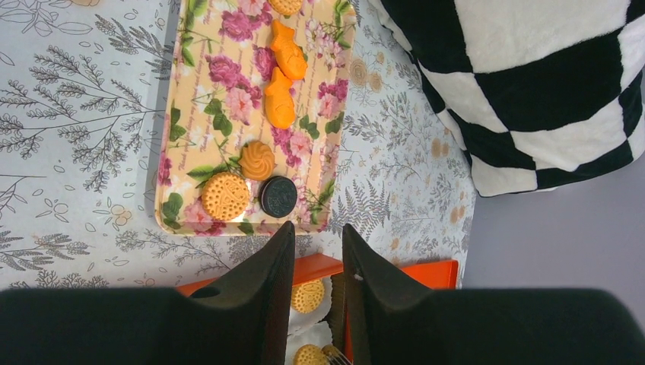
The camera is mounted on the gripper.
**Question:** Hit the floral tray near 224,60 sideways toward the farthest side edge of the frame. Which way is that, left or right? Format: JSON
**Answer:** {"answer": "right"}

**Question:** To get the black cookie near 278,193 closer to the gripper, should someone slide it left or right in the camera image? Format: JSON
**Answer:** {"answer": "right"}

